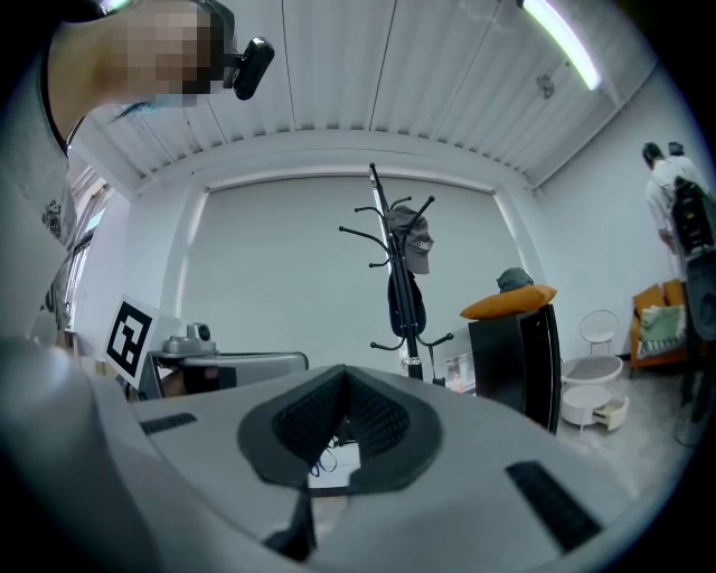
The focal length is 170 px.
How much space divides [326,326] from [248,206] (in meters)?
1.254

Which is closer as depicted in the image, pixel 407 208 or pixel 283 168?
pixel 407 208

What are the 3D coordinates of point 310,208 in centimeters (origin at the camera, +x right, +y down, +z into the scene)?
(-35.1, -65.5, 135.7)

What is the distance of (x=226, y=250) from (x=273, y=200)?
0.590 metres

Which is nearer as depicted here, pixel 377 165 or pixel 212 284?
pixel 212 284

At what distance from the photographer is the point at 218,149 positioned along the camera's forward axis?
1126 mm

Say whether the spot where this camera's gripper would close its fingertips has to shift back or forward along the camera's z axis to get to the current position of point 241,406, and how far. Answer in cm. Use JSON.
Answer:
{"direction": "back", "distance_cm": 5.4}

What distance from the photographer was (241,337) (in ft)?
3.404

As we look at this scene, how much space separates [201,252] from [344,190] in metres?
1.376

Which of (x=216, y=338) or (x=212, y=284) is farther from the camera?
(x=212, y=284)

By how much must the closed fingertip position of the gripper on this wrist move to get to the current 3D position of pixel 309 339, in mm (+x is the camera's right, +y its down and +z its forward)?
(-277, 315, 990)

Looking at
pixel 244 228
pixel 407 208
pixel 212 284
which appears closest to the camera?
pixel 407 208

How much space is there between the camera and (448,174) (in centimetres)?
155.7

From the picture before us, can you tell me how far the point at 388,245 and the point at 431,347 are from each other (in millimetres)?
392

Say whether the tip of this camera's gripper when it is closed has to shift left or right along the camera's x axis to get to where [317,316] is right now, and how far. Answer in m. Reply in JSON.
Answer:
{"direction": "left", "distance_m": 0.229}

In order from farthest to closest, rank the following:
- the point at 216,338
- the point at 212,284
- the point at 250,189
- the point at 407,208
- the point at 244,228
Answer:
the point at 250,189 → the point at 244,228 → the point at 212,284 → the point at 216,338 → the point at 407,208

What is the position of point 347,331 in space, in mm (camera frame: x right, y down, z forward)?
(-28, 322, 1141)

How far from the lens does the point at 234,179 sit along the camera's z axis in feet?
4.271

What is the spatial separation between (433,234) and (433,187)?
65.1cm

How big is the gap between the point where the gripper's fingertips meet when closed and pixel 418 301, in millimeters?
546

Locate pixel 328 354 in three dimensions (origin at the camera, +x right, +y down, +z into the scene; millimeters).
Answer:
(-155, 465, 1088)

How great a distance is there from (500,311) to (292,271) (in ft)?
4.441

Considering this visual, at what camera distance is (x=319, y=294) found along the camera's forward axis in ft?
3.873

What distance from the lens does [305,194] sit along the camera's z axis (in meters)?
1.394

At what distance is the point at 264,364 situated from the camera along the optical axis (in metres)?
0.125

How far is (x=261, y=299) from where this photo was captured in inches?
44.15

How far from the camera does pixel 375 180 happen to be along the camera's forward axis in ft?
2.016
